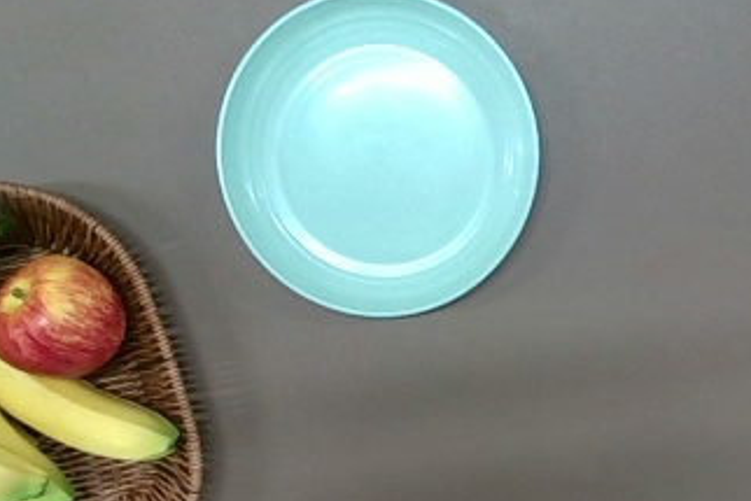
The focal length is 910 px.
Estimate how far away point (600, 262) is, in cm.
57.9
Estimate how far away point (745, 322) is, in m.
0.583
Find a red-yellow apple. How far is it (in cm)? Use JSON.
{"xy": [59, 313], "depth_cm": 52.3}
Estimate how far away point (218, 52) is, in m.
0.561
